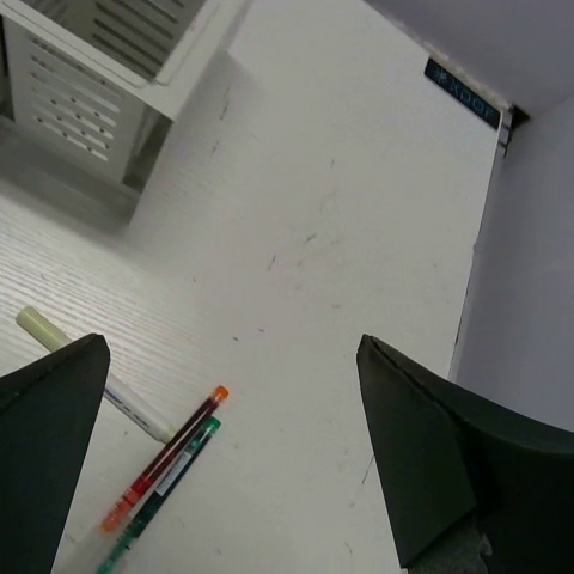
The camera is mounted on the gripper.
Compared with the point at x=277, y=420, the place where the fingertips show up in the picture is higher.
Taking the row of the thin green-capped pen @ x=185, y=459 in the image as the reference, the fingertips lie above it.
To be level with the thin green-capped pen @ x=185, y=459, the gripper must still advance 1 in.
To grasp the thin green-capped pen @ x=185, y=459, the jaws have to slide left.
